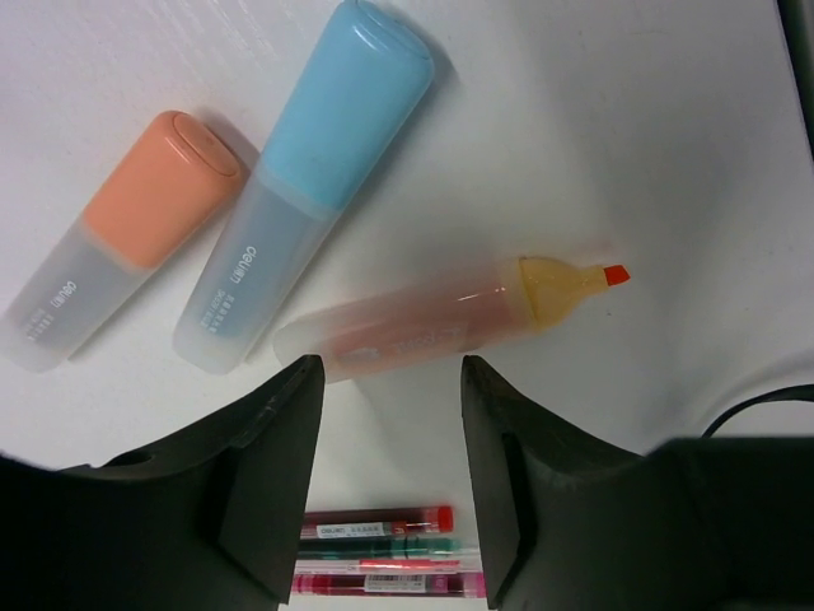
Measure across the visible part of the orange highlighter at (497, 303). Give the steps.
True size ≈ 11.1 cm
Edges: (280, 360), (626, 270)
Size in the image = √((626 − 280)² + (360 − 270)²) = 358 px
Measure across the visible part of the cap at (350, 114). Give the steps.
True size ≈ 2.4 cm
Edges: (297, 83), (392, 138)
Size in the image = √((392 − 297)² + (138 − 83)²) = 110 px
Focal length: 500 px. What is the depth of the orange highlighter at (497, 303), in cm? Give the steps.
Depth = focal length × true size ÷ size in the image = 500 × 11.1 ÷ 358 = 15.5 cm
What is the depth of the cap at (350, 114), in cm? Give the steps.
Depth = focal length × true size ÷ size in the image = 500 × 2.4 ÷ 110 = 10.9 cm
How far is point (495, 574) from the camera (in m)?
0.094
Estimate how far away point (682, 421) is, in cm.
16.6
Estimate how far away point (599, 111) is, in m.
0.115
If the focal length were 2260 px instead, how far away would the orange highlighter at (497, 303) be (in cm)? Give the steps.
Depth = focal length × true size ÷ size in the image = 2260 × 11.1 ÷ 358 = 70.1 cm
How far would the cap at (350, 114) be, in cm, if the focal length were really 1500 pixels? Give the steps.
Depth = focal length × true size ÷ size in the image = 1500 × 2.4 ÷ 110 = 32.7 cm
